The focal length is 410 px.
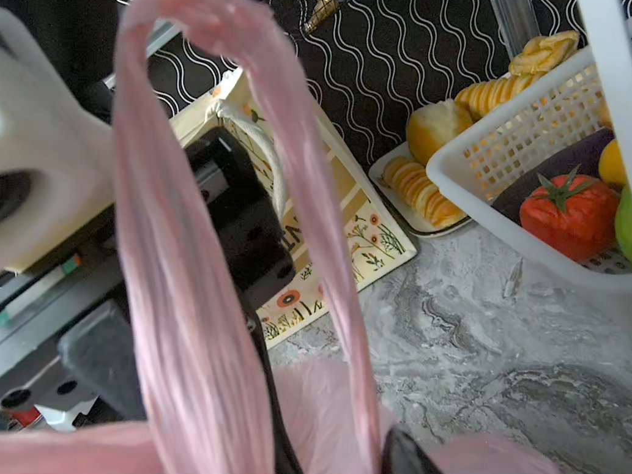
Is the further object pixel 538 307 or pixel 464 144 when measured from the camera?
pixel 464 144

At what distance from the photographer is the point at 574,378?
372mm

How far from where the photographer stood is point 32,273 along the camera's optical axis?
0.110 meters

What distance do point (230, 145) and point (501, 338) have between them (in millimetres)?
378

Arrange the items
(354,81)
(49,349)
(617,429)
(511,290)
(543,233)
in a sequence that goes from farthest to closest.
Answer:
(354,81)
(511,290)
(543,233)
(617,429)
(49,349)

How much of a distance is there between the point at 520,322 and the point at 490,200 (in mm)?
146

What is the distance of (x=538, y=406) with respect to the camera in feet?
1.205

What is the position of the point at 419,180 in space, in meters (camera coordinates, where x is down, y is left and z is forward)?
(-0.077, -0.140, 0.609)

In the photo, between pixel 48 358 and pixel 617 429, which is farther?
pixel 617 429

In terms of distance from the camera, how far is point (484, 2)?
0.716m

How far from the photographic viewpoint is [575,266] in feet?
1.030

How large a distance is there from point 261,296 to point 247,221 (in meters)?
0.034

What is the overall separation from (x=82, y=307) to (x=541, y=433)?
36.5 centimetres

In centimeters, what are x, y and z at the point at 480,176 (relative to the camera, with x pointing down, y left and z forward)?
(-6.7, -18.5, 51.0)

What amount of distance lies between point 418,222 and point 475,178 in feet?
0.322

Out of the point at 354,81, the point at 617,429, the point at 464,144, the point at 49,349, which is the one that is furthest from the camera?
the point at 354,81

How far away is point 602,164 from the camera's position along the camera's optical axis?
452 mm

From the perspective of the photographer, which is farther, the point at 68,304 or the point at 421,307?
the point at 421,307

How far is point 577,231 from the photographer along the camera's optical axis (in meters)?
0.399

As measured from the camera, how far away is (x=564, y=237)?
405 mm

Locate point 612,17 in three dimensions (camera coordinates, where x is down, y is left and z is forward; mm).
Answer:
(-67, -94, 147)

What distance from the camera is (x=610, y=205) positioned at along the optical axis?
401 millimetres

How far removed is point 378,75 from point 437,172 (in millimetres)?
294
